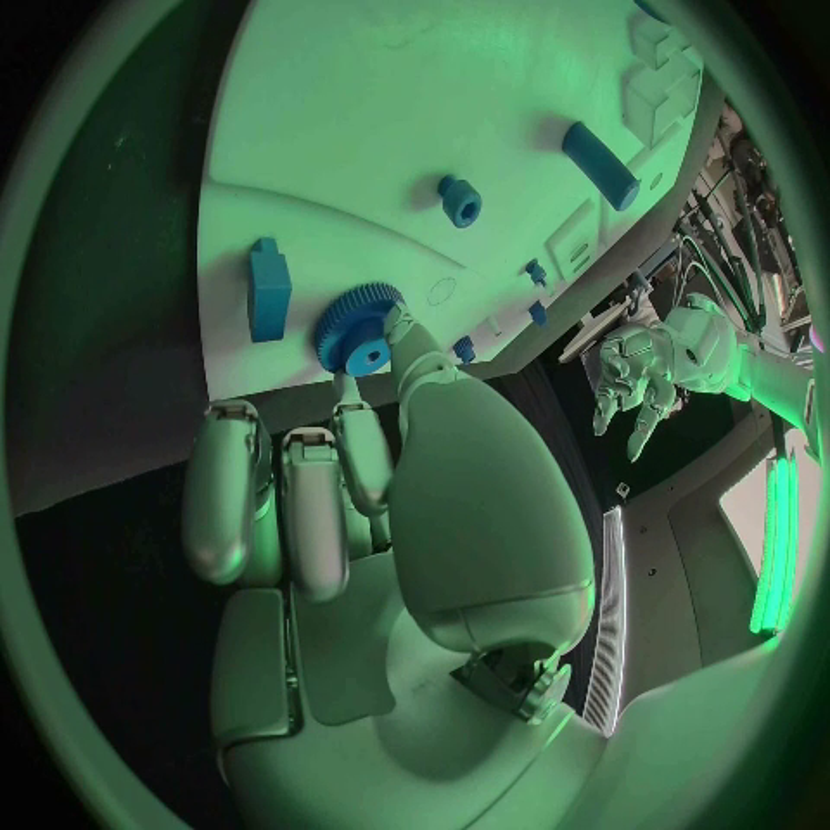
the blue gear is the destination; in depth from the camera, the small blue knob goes farther
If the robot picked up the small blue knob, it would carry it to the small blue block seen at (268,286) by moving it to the left in the frame.
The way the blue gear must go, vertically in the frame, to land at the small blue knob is up.
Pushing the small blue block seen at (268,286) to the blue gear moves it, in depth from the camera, farther
